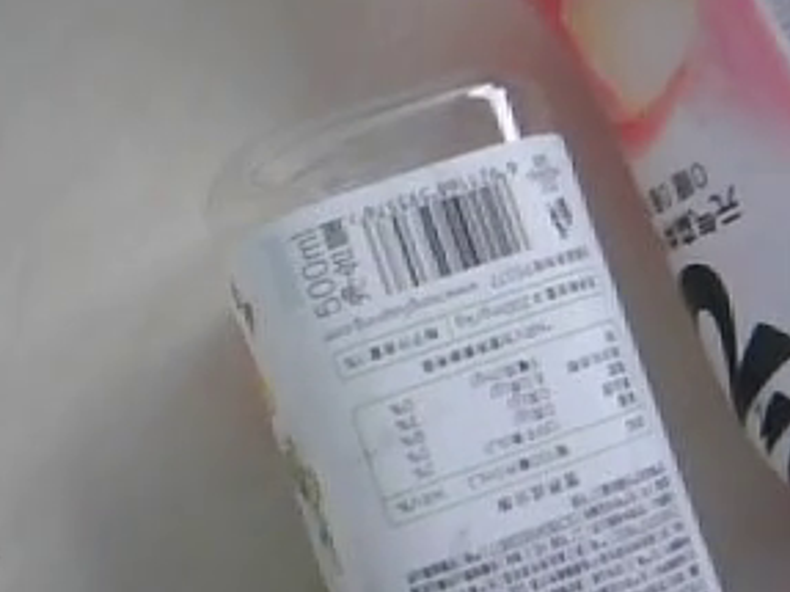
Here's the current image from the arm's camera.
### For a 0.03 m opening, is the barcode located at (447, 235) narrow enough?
yes

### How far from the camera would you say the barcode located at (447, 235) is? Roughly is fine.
It's about 0.21 m away.

